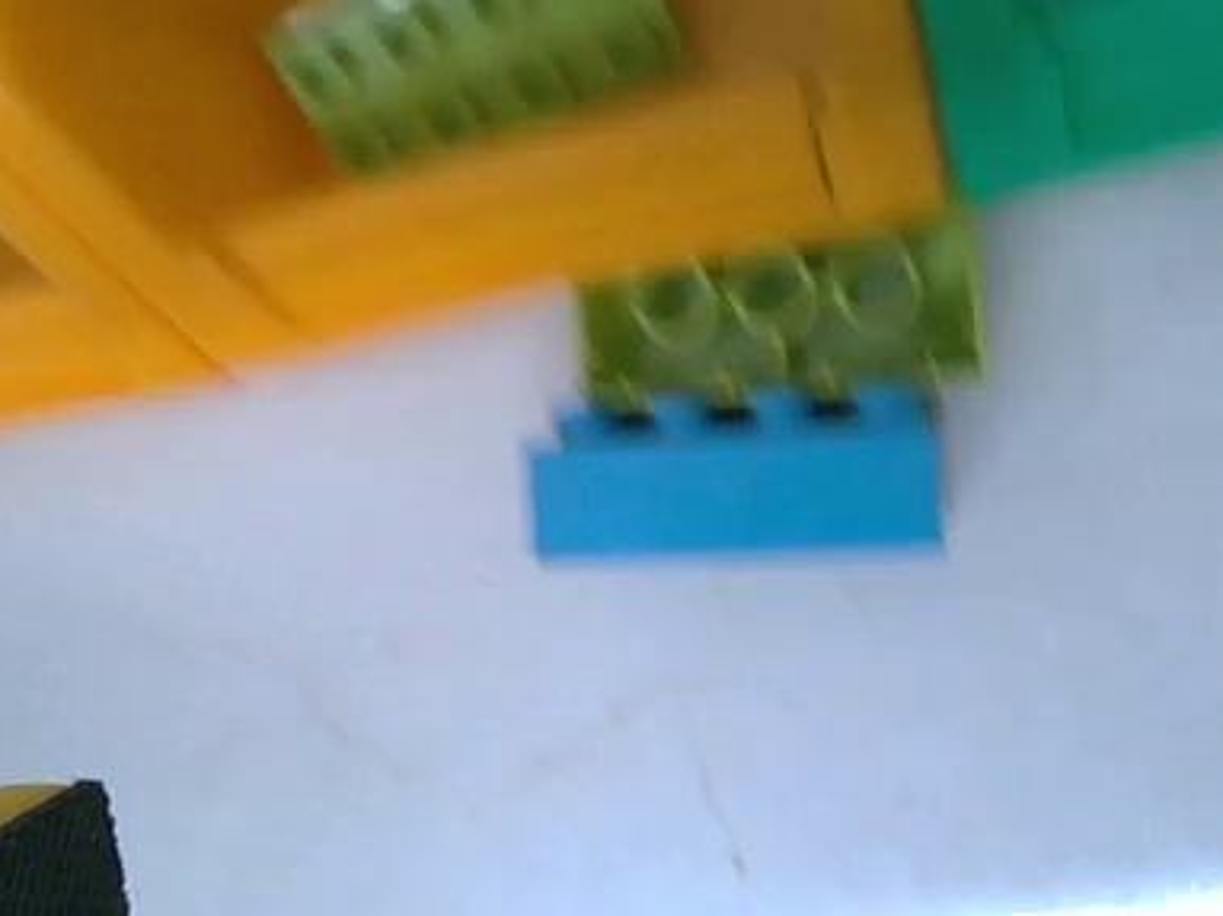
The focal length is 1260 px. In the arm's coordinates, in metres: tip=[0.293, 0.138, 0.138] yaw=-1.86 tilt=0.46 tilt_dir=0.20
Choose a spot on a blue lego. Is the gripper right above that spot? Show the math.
Blue lego: pixel (780, 473)
Spot straight below the gripper: (879, 562)
Error right in the picture ≈ -0.013 m
Error up in the picture ≈ 0.018 m
Picture right, in the arm's axes = (cos(yaw), sin(yaw)) = (cos(-1.86), sin(-1.86)) = (-0.285, -0.958)
Picture up, in the arm's axes = (-sin(yaw), cos(yaw)) = (0.958, -0.285)
Move = error right * picture right + error up * picture up = -0.013 * (-0.285, -0.958) + 0.018 * (0.958, -0.285) = (0.021, 0.007) m
Target = tip + move = (0.293, 0.138) + (0.021, 0.007) = (0.314, 0.145) m
Distance to move = sqrt(0.021^2 + 0.007^2) = 0.022 m
Lined up (within 0.02 m)? 0.022 >= 0.02, so no
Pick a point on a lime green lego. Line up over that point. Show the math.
Lime green lego: pixel (518, 17)
Spot straight below the gripper: (879, 562)
Error right in the picture ≈ -0.057 m
Error up in the picture ≈ 0.089 m
Picture right, in the arm's axes = (cos(yaw), sin(yaw)) = (cos(-1.86), sin(-1.86)) = (-0.285, -0.958)
Picture up, in the arm's axes = (-sin(yaw), cos(yaw)) = (0.958, -0.285)
Move = error right * picture right + error up * picture up = -0.057 * (-0.285, -0.958) + 0.089 * (0.958, -0.285) = (0.102, 0.029) m
Target = tip + move = (0.293, 0.138) + (0.102, 0.029) = (0.395, 0.167) m
Distance to move = sqrt(0.102^2 + 0.029^2) = 0.106 m
Lined up to begin with (within 0.02 m)? 0.106 >= 0.02, so no
